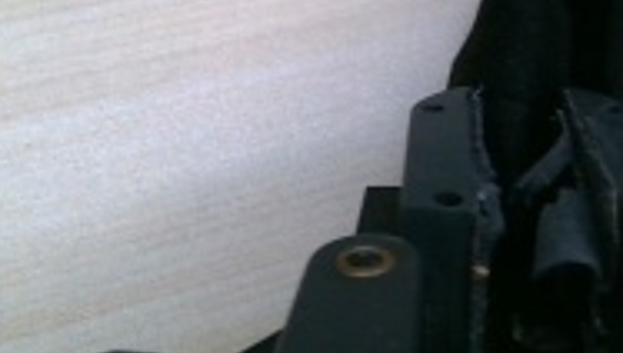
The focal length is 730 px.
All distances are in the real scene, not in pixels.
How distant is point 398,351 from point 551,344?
0.035 meters

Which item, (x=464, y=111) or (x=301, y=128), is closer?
(x=464, y=111)

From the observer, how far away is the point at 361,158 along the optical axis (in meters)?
0.150

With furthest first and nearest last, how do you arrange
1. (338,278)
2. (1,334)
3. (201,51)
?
(201,51) → (1,334) → (338,278)

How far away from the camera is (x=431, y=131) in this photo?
95mm

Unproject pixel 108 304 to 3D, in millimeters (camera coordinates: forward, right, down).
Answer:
(138, -34, 22)

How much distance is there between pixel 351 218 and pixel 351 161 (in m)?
0.012

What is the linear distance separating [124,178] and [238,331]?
3.6cm

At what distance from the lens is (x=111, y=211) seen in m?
0.144

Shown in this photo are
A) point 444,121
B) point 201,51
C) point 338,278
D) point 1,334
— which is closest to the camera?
point 338,278

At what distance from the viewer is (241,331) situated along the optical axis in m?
0.137

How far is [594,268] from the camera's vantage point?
3.08 inches

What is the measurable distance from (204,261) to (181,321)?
0.011 metres

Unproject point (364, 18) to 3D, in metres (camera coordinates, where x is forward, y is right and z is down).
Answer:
(0.162, 0.012, -0.036)

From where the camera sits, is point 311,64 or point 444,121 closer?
point 444,121

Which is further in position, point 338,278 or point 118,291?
point 118,291

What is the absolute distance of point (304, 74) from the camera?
156mm

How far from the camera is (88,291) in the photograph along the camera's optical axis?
0.139 m

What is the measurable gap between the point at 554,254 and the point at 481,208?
10 millimetres

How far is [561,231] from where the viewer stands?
8.3 centimetres

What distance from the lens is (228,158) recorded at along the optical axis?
14.9cm

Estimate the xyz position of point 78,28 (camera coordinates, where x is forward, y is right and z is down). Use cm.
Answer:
(15.7, -4.6, -3.1)

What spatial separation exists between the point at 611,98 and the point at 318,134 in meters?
0.062
